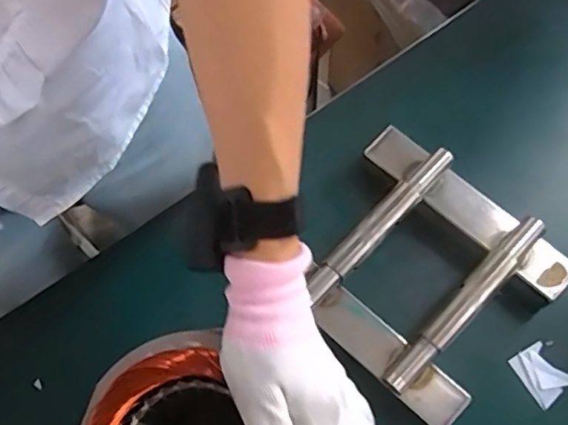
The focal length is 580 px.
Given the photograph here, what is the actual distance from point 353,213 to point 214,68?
0.257 meters

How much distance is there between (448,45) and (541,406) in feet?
1.153

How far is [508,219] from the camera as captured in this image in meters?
0.497

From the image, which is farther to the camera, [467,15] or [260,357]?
[467,15]

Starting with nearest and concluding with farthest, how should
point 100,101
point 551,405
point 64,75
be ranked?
point 64,75 → point 100,101 → point 551,405

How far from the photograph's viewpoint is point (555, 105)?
0.564 m

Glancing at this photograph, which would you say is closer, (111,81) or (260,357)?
(260,357)

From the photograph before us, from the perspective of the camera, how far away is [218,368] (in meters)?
0.331

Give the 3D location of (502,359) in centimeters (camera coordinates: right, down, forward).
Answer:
(17.6, 12.1, 48.1)

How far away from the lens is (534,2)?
0.624m

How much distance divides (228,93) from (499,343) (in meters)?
0.318

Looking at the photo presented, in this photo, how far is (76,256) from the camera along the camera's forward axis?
0.680 meters

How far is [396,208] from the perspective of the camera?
479 millimetres

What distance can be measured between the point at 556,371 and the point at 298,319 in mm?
262

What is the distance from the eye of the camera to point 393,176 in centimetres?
51.4

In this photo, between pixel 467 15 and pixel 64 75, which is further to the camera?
pixel 467 15

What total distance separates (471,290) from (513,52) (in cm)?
26.6

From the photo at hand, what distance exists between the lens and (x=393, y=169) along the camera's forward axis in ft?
1.686

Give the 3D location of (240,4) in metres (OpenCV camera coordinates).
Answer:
(-0.021, -0.098, 0.287)

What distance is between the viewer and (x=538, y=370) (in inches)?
18.73

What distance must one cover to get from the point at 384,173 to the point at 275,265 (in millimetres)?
239

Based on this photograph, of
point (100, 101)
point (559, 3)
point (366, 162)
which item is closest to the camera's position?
point (100, 101)

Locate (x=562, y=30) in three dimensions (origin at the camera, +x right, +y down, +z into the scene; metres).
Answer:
(0.264, -0.172, 0.602)
